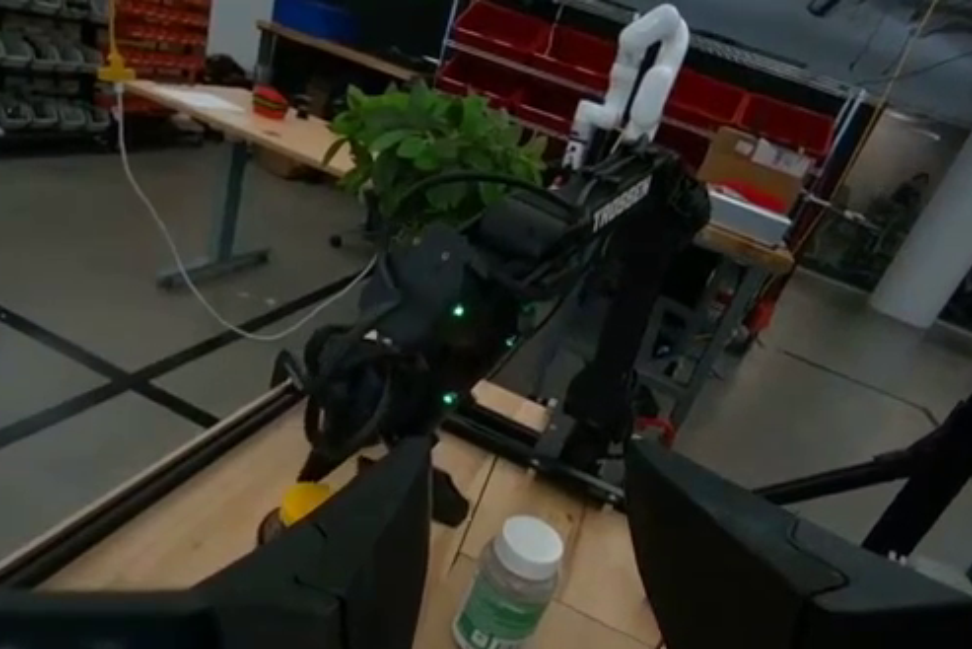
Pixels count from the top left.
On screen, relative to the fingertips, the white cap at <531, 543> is lower.
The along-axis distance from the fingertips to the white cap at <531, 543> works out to 11.9 inches.
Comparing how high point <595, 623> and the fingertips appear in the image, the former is lower.
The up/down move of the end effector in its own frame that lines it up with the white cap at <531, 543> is 9.2 inches down.
